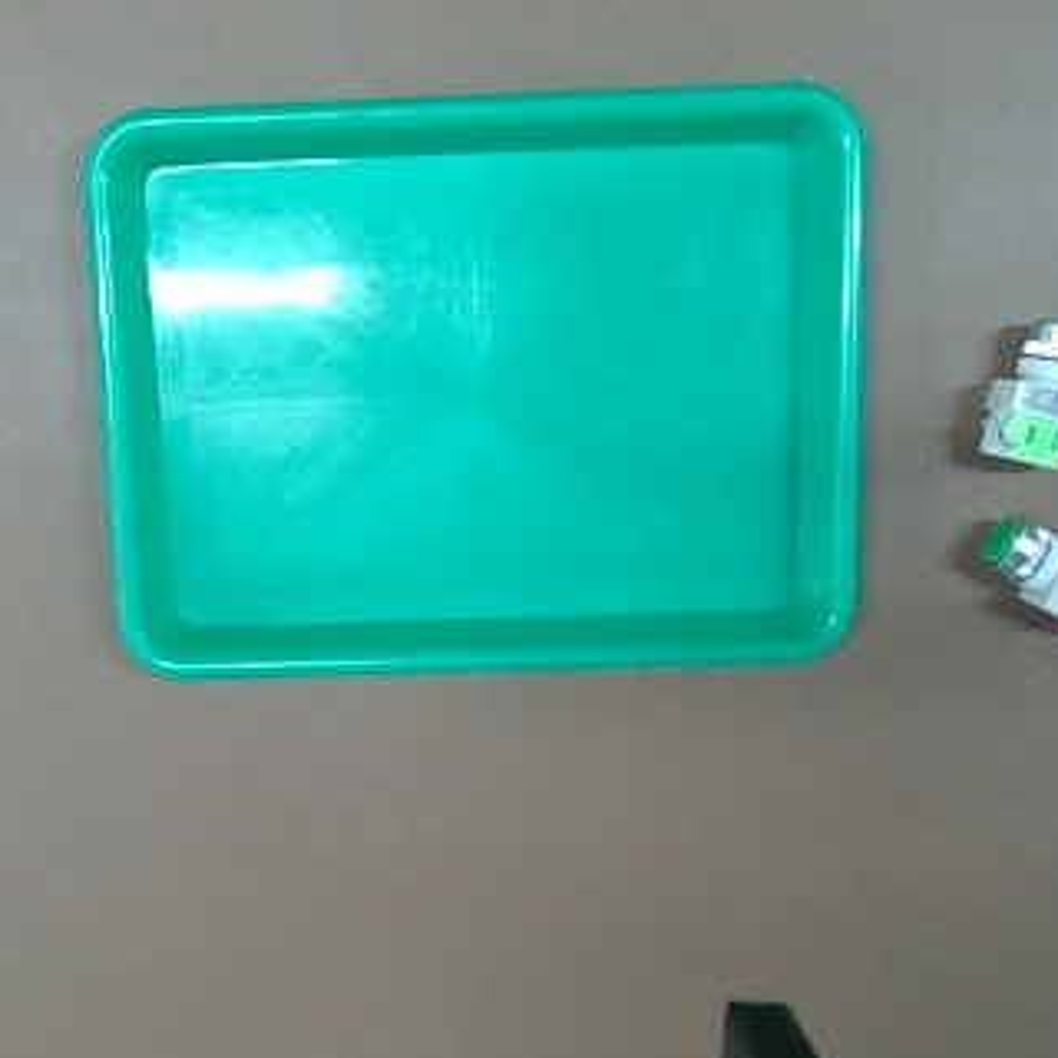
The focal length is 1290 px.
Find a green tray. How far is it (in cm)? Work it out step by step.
Pixel: (477, 381)
Endpoints: (106, 391), (856, 372)
Apparent span = √((856 - 106)² + (391 - 372)²) = 750 px
Actual span ≈ 33.4 cm
Distance = focal length × actual span / apparent span = 1290 × 33.4 / 750 = 57.4 cm
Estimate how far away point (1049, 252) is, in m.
0.57
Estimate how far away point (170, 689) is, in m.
0.62
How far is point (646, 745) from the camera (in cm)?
62.0
